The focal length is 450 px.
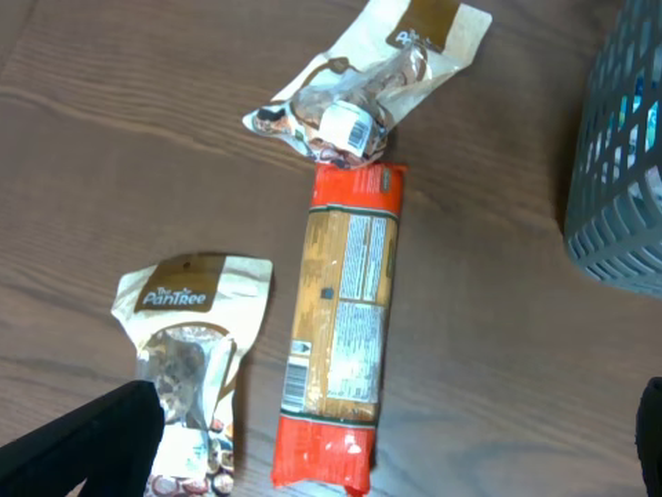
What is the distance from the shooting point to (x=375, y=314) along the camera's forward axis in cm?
38.5

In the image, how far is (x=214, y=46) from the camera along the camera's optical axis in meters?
0.505

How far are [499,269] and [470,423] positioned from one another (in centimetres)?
14.0

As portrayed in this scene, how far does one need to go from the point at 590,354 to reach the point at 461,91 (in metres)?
0.283

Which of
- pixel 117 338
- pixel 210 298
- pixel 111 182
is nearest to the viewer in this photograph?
pixel 210 298

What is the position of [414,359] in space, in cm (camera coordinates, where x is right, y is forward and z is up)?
(7.6, 40.2, -10.1)

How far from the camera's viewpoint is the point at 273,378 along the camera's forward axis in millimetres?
419

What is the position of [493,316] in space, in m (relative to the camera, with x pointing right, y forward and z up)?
(0.149, 0.399, -0.063)

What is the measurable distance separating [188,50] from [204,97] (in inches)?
2.49

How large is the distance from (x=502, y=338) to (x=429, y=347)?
0.067 meters

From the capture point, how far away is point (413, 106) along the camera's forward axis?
1.486 ft

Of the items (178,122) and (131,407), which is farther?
(178,122)

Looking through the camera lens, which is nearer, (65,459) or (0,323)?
(65,459)

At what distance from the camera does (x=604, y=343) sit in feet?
1.241

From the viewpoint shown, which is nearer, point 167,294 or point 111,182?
point 167,294

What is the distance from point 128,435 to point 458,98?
43.8 centimetres

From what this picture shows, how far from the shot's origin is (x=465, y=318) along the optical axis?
1.320ft

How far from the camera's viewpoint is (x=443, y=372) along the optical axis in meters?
0.396

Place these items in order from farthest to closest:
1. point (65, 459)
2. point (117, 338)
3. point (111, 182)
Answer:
point (111, 182) > point (117, 338) > point (65, 459)

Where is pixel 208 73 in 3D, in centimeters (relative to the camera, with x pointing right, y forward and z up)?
(-13.1, 49.8, 18.9)

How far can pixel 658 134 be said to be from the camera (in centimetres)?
19.0

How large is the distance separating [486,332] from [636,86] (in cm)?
23.4

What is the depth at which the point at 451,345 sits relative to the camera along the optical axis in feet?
1.310
